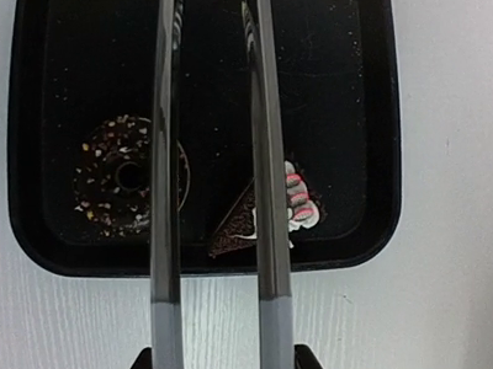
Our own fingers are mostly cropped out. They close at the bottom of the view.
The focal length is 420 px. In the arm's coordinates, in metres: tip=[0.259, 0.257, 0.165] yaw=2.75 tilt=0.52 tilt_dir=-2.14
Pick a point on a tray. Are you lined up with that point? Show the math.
Tray: at (383, 102)
Where the gripper would land: (201, 252)
Gap right in the image ≈ 0.119 m
Gap up in the image ≈ 0.090 m
Image right, in the arm's axes = (cos(yaw), sin(yaw)) = (cos(2.75), sin(2.75)) = (-0.924, 0.382)
Image up, in the arm's axes = (-sin(yaw), cos(yaw)) = (-0.382, -0.924)
Move = gap right × image right + gap up × image up = 0.119 × (-0.924, 0.382) + 0.090 × (-0.382, -0.924) = (-0.144, -0.038) m
Target = tip + move = (0.259, 0.257) + (-0.144, -0.038) = (0.115, 0.219) m
Distance to move = √((-0.144)² + (-0.038)²) = 0.149 m
Lined up (within 0.02 m)? 0.149 ≥ 0.02, so no
